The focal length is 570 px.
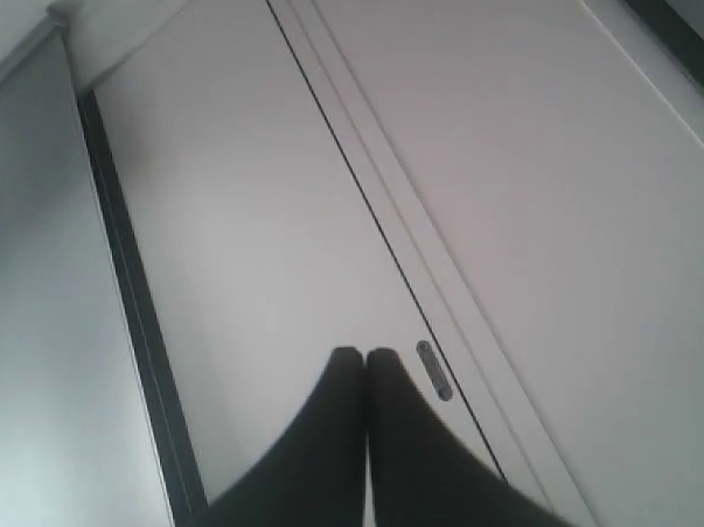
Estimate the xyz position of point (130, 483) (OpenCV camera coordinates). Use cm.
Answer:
(-48.4, 47.9, 130.5)

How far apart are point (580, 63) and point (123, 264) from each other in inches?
45.74

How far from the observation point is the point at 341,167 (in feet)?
4.242

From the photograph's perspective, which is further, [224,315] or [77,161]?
[77,161]

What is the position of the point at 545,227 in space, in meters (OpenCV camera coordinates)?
(0.371, -0.068, 1.097)

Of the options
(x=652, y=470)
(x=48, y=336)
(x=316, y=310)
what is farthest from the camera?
(x=48, y=336)

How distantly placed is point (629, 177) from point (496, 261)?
283 mm

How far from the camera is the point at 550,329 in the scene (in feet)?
3.510

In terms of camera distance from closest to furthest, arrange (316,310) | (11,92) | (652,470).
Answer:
1. (652,470)
2. (316,310)
3. (11,92)

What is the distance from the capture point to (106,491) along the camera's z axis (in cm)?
133.0

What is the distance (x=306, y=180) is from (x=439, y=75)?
0.381 m

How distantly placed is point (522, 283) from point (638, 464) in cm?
35.3

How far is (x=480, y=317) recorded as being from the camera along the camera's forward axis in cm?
111.5

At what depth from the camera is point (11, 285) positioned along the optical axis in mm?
1609

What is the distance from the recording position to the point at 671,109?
1.030 meters

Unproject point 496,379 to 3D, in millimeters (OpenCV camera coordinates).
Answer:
(270, 216, 1086)

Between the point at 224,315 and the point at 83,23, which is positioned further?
the point at 83,23

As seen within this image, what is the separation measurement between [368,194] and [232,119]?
1.497 feet

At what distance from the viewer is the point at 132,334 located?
1392mm

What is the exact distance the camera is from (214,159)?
58.07 inches

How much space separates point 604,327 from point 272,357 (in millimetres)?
679

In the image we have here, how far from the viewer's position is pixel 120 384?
1.374 m

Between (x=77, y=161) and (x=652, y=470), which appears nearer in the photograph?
(x=652, y=470)
